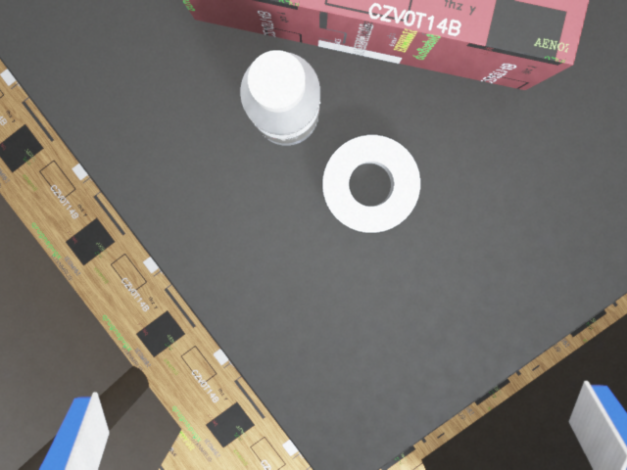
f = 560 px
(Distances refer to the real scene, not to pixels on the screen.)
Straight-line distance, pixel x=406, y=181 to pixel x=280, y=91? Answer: about 13.0 cm
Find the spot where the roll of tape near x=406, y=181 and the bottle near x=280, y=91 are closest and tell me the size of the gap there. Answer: about 2.2 cm
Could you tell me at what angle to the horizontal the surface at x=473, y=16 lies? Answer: about 0°
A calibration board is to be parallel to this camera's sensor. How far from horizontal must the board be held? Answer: about 3°
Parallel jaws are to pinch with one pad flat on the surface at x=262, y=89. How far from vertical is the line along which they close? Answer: about 0°
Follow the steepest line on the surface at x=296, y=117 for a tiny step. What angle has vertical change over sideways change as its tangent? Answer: about 64°
